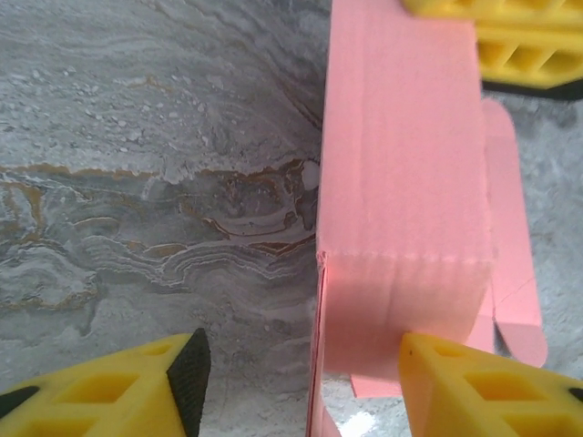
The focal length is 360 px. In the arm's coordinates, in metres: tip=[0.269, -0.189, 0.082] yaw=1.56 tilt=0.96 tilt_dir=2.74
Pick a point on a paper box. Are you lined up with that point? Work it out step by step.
Paper box: pixel (402, 182)
Spot straight below the gripper: (222, 361)
Error right in the image ~ 0.009 m
Error up in the image ~ 0.037 m
Image right, in the arm's axes = (cos(yaw), sin(yaw)) = (cos(1.56), sin(1.56)) = (0.011, 1.000)
Image up, in the arm's axes = (-sin(yaw), cos(yaw)) = (-1.000, 0.011)
Move = error right * image right + error up * image up = 0.009 * (0.011, 1.000) + 0.037 * (-1.000, 0.011) = (-0.037, 0.009) m
New position = tip + move = (0.269, -0.189) + (-0.037, 0.009) = (0.232, -0.180) m
Distance to move = sqrt((-0.037)**2 + 0.009**2) = 0.038 m
Lined up (within 0.02 m)? 0.038 >= 0.02, so no
